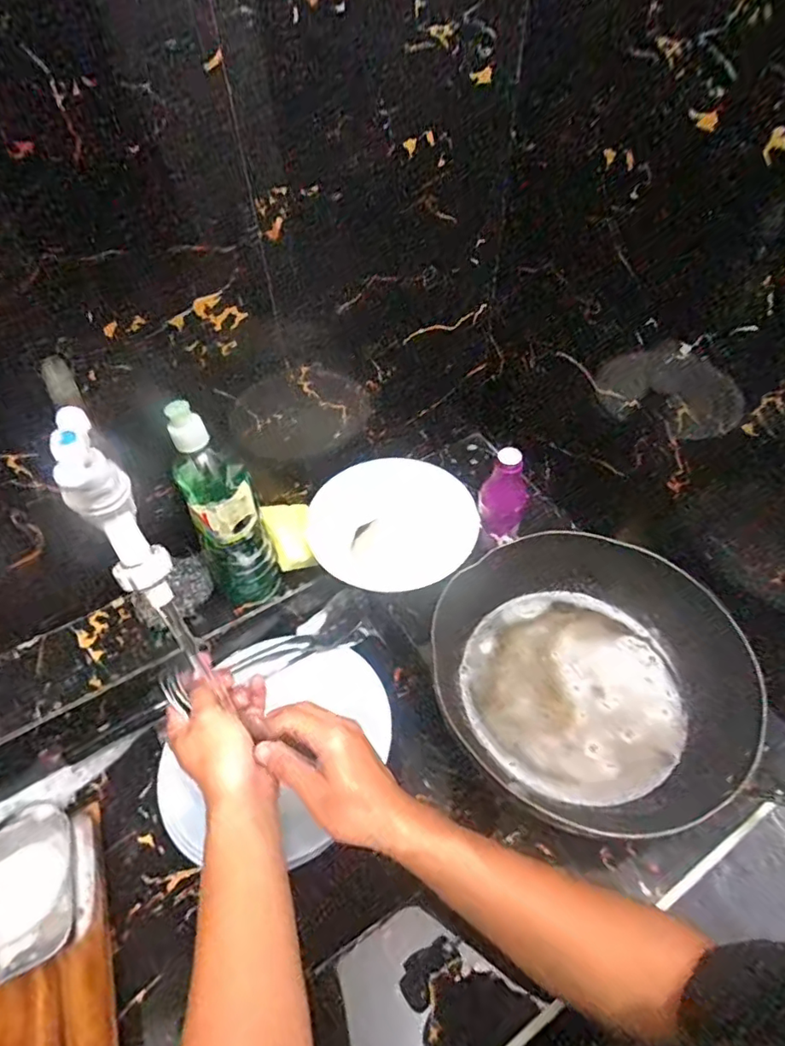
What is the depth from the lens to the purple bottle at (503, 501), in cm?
61.9
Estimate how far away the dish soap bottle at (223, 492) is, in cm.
58.3
